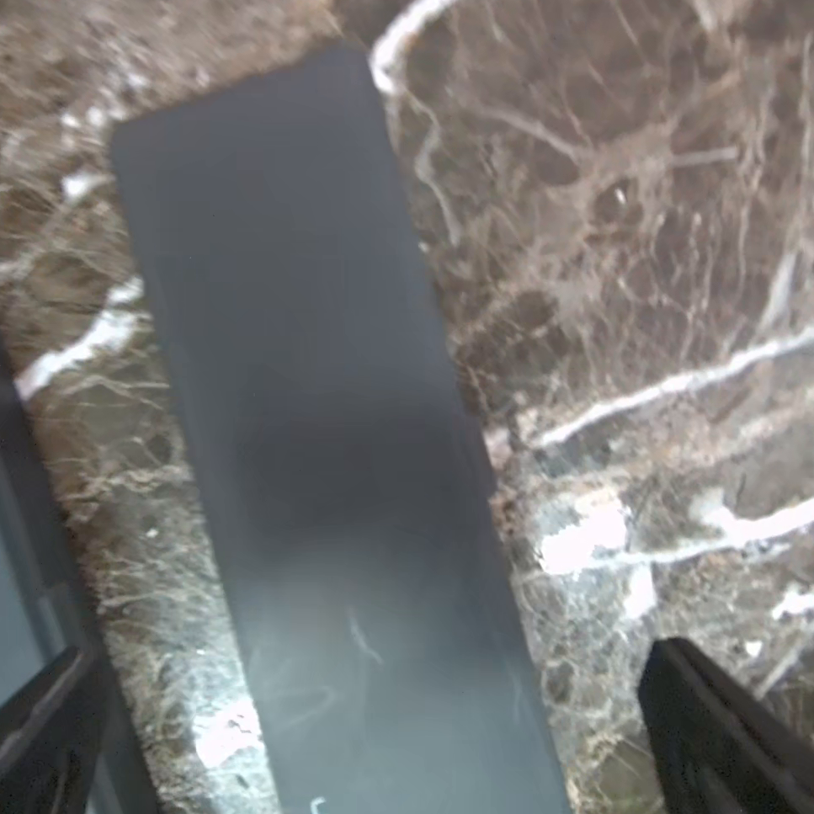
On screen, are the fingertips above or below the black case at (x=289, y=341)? below
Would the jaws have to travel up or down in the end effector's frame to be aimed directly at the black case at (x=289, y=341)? up
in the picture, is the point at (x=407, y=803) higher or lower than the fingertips lower
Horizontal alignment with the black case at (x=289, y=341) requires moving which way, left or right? left
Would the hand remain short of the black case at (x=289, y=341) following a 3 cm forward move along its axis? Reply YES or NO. YES
